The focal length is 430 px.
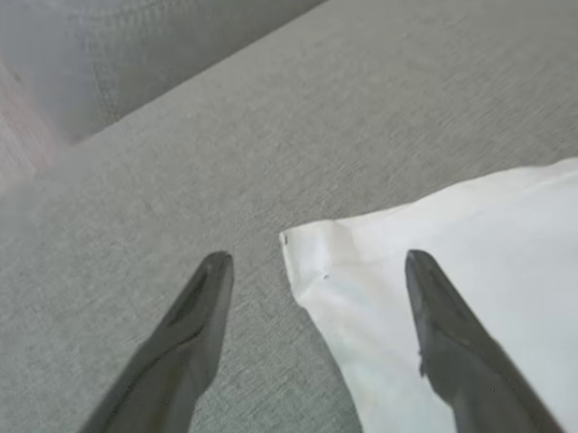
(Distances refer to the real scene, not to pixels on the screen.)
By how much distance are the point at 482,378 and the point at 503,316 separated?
0.333 ft

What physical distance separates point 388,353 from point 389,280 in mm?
28

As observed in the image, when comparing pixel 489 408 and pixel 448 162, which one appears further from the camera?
pixel 448 162

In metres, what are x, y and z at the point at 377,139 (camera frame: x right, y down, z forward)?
(0.041, -0.036, 0.200)

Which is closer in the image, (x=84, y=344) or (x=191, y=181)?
(x=84, y=344)

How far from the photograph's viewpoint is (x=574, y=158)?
18.3 cm

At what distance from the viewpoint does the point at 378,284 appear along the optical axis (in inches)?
6.46

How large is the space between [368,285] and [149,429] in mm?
113

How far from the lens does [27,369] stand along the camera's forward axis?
0.555ft

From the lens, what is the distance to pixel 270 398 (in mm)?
153

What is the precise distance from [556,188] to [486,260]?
0.046m

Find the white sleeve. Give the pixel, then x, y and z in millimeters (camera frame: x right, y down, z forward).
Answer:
[532,266], at (96, 20, 163)

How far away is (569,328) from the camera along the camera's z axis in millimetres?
151

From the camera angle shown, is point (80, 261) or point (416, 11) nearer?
point (80, 261)

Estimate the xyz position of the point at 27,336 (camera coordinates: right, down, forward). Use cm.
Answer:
(-10.4, 4.8, 17.6)

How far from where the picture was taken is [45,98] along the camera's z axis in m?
0.385

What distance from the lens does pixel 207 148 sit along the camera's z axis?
0.698 ft

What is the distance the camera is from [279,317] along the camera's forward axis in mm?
166
